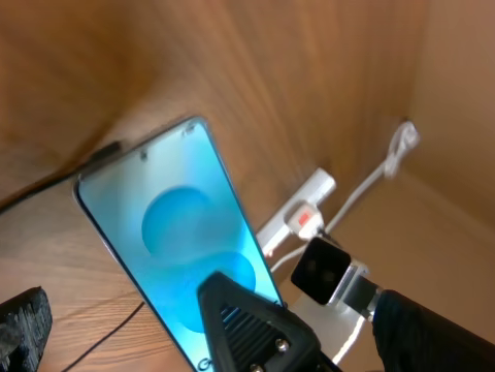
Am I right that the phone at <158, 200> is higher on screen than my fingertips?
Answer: yes
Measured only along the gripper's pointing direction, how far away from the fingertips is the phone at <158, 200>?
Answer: ~7.0 cm
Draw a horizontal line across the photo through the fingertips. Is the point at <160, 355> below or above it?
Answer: below
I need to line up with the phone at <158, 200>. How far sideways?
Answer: left 2.7 cm
